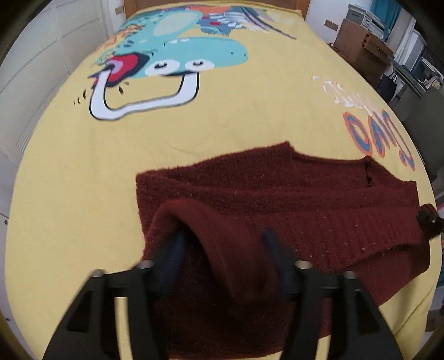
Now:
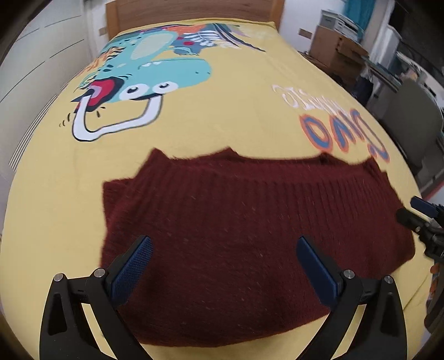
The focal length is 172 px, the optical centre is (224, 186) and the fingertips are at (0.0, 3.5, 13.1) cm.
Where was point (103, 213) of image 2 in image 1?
[137, 215]
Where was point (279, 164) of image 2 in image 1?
[331, 165]
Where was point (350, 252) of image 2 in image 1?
[386, 265]
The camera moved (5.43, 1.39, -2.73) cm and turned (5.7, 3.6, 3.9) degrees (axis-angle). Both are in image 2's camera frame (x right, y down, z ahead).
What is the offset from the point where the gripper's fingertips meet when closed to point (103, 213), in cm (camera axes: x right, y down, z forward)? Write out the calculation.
In image 1: (137, 215)
Lens distortion: too large to triangulate
Estimated depth ≈ 19.5 cm
Right of the camera ≈ -16.9 cm
Down from the camera ≈ 3.8 cm
From the fingertips = (right, down, depth) - fingertips = (-16.9, 3.8, 19.5) - (0.0, 3.5, 13.1) = (-16.9, 0.3, 6.4) cm
Between the fingers? no
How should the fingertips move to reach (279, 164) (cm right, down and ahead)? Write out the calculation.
In image 1: (331, 165)
Lens distortion: too large to triangulate
Estimated depth ≈ 24.5 cm
Right of the camera ≈ 8.2 cm
Down from the camera ≈ -3.4 cm
From the fingertips = (right, down, depth) - fingertips = (8.2, -3.4, 24.5) - (0.0, 3.5, 13.1) = (8.2, -6.9, 11.4) cm
Between the fingers? no
